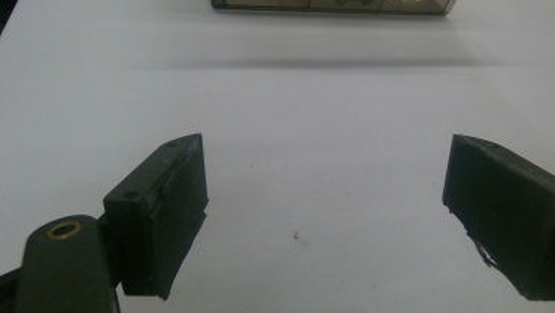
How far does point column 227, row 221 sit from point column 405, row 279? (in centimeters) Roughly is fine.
9

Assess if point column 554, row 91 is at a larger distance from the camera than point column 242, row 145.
yes

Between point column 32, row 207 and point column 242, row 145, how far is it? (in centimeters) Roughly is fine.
10

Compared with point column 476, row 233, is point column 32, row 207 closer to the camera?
no

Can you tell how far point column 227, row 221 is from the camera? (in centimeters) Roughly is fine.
15

